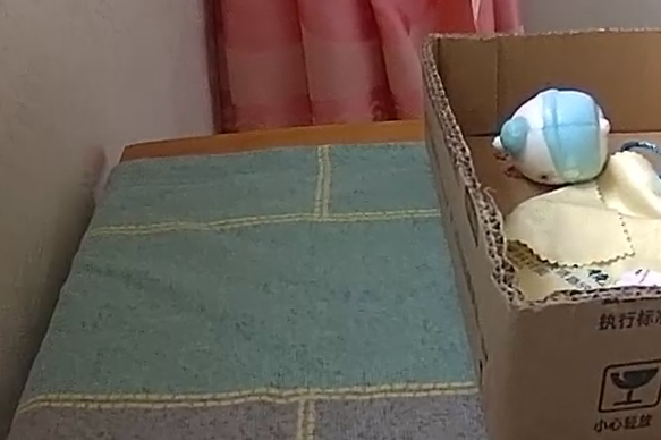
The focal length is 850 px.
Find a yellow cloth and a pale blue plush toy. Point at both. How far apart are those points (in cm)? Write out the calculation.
Yellow cloth: at (582, 235), depth ≈ 34.4 cm
Pale blue plush toy: at (556, 137), depth ≈ 37.2 cm
Gap across the image ≈ 4.9 cm
Depth gap = 37.2 - 34.4 = 2.8 cm
Total distance = √(gap across the image² + depth gap²) = √(4.9² + 2.8²) = 5.6 cm
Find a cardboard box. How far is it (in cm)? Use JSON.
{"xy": [612, 383], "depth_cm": 24.3}
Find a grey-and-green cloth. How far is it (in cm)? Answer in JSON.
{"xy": [247, 414], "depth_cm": 30.9}
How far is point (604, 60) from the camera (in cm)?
43.0
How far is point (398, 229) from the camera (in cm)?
40.3
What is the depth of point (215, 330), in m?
0.350
